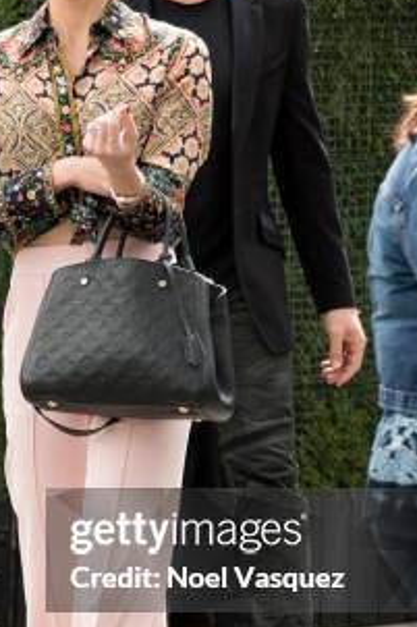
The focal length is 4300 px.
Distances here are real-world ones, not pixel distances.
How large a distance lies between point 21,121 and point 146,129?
0.29 m

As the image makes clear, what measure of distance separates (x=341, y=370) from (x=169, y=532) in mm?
2531

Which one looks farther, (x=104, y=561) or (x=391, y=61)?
(x=391, y=61)

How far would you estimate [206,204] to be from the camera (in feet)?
39.1

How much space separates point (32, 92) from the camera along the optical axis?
9267mm

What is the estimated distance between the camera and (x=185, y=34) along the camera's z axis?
938 centimetres

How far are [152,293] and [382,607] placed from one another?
7441 millimetres

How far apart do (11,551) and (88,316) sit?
19.5 ft

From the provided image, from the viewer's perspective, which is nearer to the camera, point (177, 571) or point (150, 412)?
point (150, 412)

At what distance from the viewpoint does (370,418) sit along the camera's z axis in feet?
51.3

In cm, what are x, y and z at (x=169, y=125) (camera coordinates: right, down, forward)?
(-8, -40, 916)

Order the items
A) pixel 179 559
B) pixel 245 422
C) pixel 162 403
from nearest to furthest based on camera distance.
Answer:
pixel 162 403
pixel 245 422
pixel 179 559

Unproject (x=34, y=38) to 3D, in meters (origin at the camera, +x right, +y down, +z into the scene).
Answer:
(-0.38, -0.60, 9.35)

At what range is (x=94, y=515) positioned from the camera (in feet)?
29.0

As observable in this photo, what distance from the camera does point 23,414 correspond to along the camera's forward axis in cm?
913

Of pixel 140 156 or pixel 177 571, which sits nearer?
pixel 140 156

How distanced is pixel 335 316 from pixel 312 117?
2.37ft

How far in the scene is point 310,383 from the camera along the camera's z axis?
15339 millimetres

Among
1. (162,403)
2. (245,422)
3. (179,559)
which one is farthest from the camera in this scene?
(179,559)

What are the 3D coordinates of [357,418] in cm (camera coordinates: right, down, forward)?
(54, 38, 1558)

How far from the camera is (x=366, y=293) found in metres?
15.8

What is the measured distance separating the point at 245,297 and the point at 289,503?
0.61 m

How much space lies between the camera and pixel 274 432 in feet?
39.2
